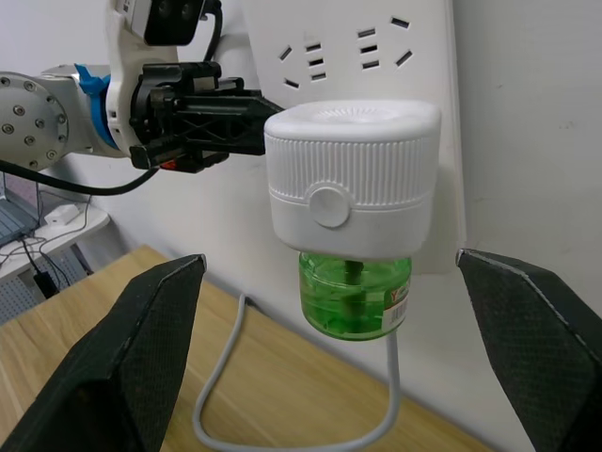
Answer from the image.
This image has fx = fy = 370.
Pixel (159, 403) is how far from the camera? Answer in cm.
7.0
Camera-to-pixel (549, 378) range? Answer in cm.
6.7
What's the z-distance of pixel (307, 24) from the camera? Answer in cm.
16.2
